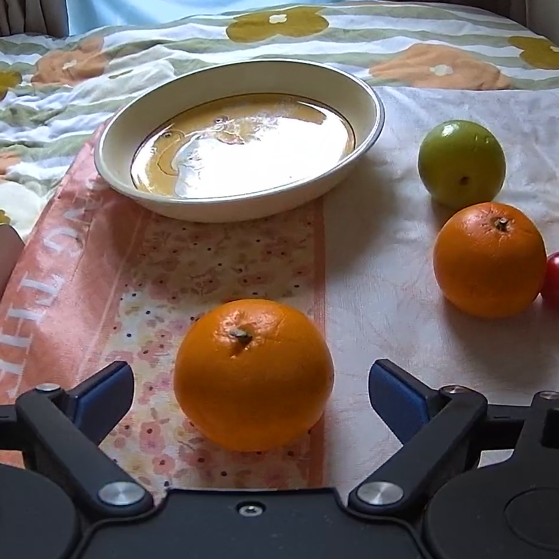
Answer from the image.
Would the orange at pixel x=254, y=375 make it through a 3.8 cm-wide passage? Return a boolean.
false
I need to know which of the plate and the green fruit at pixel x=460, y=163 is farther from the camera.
plate
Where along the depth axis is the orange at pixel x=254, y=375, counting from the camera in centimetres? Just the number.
14.4
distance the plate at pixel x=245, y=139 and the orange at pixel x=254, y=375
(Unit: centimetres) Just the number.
21.6
